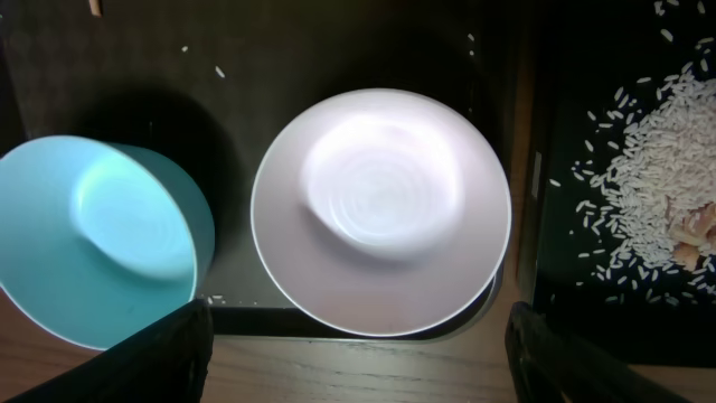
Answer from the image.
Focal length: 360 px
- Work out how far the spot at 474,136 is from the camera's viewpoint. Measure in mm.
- Approximately 152 millimeters.
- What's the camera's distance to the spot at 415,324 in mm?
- Approximately 181 millimeters.
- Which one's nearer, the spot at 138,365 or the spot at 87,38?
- The spot at 138,365.
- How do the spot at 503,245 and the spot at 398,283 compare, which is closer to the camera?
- The spot at 503,245.
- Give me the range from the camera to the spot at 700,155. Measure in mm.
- Approximately 183 millimeters.
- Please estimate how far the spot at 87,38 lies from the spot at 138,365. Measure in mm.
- Approximately 214 millimeters.
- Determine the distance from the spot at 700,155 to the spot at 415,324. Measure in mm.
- Approximately 169 millimeters.
